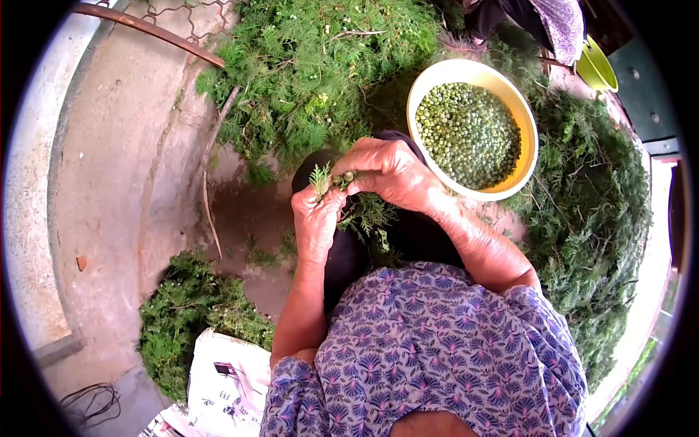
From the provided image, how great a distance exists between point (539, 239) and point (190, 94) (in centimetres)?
148.5

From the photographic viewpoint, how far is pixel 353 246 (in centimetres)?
37.1

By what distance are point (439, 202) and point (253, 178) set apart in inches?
30.08

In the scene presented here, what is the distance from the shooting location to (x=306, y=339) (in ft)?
0.970

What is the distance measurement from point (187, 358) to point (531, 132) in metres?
1.644

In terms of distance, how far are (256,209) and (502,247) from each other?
2.708ft

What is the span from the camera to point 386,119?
0.691 meters

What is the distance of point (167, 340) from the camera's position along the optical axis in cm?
67.6

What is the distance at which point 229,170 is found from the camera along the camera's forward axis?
2.771ft

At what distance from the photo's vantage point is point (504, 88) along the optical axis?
51.3cm

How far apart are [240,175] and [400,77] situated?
2.367 feet

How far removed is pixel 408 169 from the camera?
0.224m

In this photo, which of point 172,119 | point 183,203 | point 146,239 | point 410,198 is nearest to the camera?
point 410,198

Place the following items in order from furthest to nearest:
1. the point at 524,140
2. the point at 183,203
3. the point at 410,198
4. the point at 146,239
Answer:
the point at 183,203 > the point at 146,239 > the point at 524,140 > the point at 410,198

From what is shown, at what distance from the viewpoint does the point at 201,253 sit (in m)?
0.876

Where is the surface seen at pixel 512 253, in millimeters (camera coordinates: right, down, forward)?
(225, 49, 235)

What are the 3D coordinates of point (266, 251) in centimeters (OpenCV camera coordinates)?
(-30.8, 13.2, 83.6)

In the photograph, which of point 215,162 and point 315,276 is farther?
point 215,162

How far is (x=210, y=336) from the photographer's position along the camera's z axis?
0.670m

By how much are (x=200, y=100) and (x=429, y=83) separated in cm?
86.8

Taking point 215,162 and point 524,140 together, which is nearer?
point 524,140

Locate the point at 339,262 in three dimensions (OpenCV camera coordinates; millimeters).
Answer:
(-9, 73, 355)

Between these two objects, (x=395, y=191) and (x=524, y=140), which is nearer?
(x=395, y=191)
